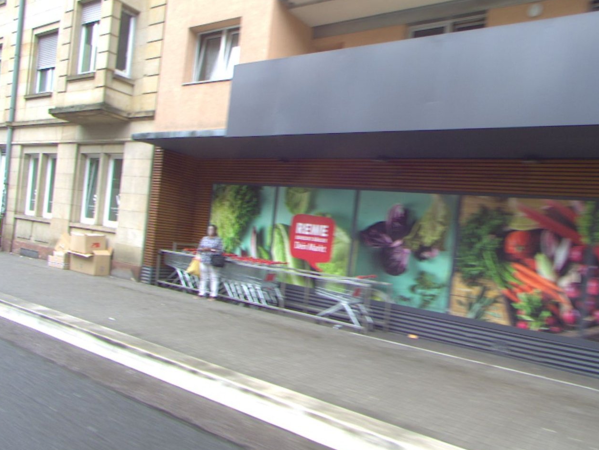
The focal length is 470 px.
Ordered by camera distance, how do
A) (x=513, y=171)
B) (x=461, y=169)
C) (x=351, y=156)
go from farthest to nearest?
(x=351, y=156)
(x=461, y=169)
(x=513, y=171)

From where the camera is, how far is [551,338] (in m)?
6.84

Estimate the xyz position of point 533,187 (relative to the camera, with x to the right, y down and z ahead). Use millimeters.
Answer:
(3787, -596, 7263)

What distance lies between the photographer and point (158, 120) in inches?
465

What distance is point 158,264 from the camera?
38.8 ft

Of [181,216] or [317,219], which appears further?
[181,216]

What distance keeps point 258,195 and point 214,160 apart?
1771mm

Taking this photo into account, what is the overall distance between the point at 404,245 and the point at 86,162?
32.8ft

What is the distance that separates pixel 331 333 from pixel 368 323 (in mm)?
1071

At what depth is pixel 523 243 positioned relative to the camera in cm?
733

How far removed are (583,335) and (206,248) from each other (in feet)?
23.9

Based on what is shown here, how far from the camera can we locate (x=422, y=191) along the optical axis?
8.54 meters

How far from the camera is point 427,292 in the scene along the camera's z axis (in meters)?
8.32

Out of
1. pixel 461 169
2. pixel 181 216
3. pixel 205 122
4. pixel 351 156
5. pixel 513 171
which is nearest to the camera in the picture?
pixel 513 171

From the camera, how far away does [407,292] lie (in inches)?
338

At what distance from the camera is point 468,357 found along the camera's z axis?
7225 mm

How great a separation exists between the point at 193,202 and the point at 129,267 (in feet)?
7.10

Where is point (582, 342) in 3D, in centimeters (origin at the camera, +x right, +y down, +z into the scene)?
(428, 170, 656)

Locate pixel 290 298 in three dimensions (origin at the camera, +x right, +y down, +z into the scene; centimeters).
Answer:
(-18, 153, 1030)

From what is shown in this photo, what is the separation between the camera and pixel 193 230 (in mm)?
12590

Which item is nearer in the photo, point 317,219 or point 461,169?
point 461,169

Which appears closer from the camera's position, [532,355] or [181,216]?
[532,355]

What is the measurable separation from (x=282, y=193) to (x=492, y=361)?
19.0 feet
